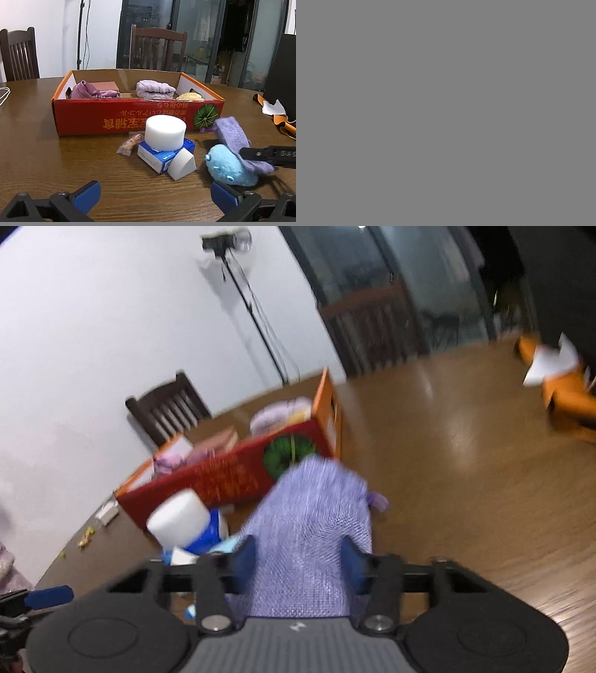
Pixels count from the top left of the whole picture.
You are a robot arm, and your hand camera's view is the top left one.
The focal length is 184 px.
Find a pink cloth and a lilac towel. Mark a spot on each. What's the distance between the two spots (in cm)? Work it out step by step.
Pink cloth: at (90, 91), depth ≈ 34.7 cm
Lilac towel: at (154, 88), depth ≈ 45.9 cm
Offset across the image ≈ 13.2 cm
Depth offset = 45.9 - 34.7 = 11.2 cm
Distance = sqrt(offset across the image^2 + depth offset^2) = sqrt(13.2^2 + 11.2^2) = 17.3 cm
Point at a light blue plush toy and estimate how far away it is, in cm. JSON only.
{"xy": [227, 168], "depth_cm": 23.0}
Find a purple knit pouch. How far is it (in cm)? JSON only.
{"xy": [233, 135], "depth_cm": 28.3}
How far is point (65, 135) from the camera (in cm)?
29.8
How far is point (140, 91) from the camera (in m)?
0.455
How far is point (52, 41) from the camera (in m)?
1.243
